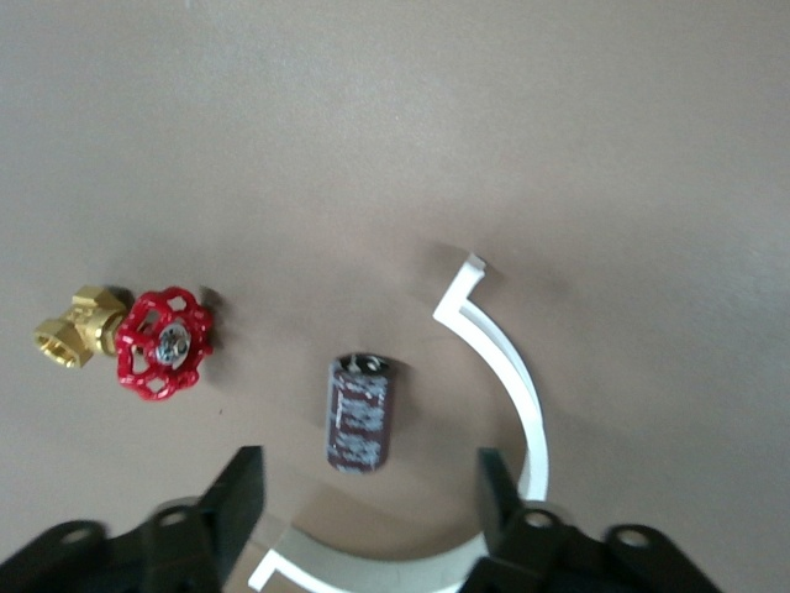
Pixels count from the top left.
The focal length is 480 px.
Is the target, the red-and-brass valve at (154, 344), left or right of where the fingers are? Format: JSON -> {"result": "left"}
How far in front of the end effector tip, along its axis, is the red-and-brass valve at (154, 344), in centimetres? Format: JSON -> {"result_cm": 3.9}
